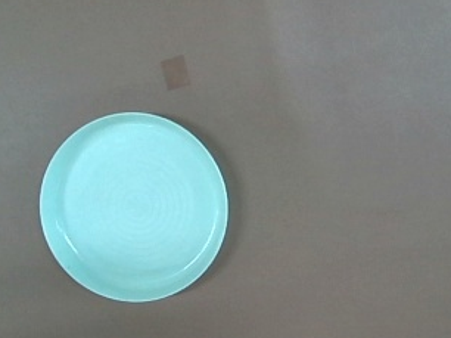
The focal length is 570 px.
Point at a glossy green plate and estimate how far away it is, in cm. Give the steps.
Pixel: (131, 199)
Endpoints: (134, 112), (134, 301)
Apparent size = 301 - 112 = 189 px
Physical size ~ 18.6 cm
Depth = focal length * physical size / apparent size = 570 * 18.6 / 189 = 56.1 cm
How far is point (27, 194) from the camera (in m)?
0.573
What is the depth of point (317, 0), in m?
0.547
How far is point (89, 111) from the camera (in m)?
0.564
